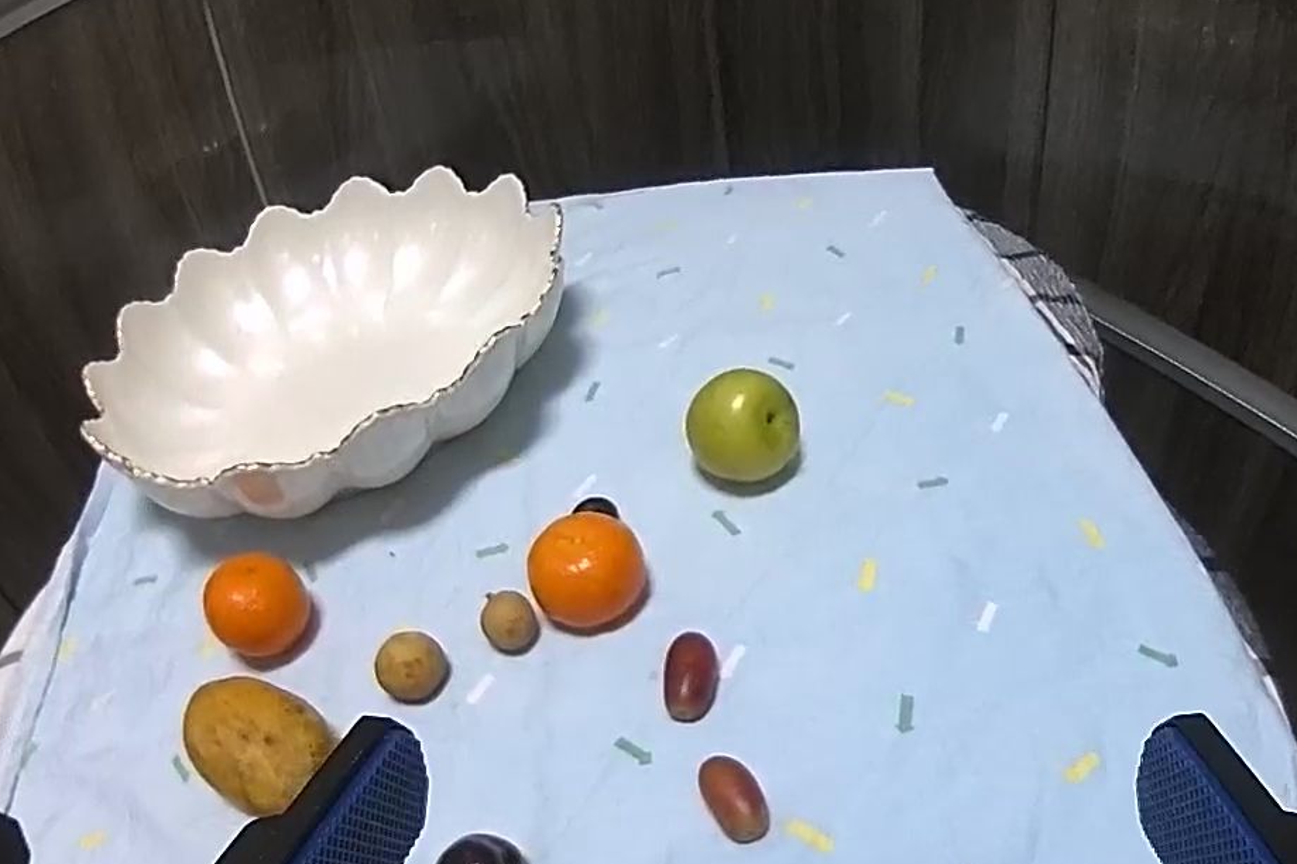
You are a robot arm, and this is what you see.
The white scalloped bowl at x=301, y=366 is the target; the vertical direction the small reddish-brown oval fruit at x=693, y=671 needs to travel in the image is up.
Which way the white scalloped bowl at x=301, y=366 moves to reach the small reddish-brown oval fruit at x=693, y=671, left or right in the image: right.
If the white scalloped bowl at x=301, y=366 were picked up and set down at the apple, it would have traveled across the image to the right.
Along the image's vertical axis, the small reddish-brown oval fruit at x=693, y=671 is displaced from the apple in this direction: down.
